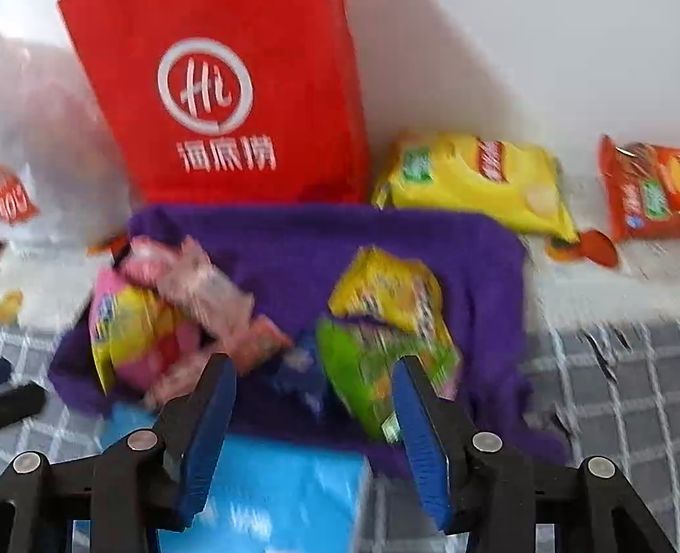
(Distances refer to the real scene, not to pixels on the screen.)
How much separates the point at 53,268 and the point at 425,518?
45.9 centimetres

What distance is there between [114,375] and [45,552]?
0.229 m

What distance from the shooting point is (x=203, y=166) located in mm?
340

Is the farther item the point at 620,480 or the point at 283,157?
the point at 283,157

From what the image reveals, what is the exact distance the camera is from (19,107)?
26.7cm

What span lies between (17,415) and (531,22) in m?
0.494

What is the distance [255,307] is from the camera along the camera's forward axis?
0.323 m

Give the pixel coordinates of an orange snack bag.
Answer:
(664,197)

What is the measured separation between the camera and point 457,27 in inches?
12.67

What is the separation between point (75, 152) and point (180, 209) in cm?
13.1

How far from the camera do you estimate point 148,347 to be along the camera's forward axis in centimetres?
25.1

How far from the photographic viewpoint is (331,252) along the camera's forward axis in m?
0.351

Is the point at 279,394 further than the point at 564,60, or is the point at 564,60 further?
the point at 564,60

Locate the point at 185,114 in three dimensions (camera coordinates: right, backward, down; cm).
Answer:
(-12.8, -29.9, -13.5)

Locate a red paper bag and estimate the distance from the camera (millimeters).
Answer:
(226, 65), 261 millimeters

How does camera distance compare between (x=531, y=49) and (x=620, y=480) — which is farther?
(x=531, y=49)

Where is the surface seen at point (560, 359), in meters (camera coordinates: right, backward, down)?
(0.160, -0.255, 0.061)

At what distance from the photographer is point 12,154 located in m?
0.281

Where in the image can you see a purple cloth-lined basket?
(324,243)

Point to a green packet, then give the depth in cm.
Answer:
(370,364), 20.8 cm

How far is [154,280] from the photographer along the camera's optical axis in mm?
288
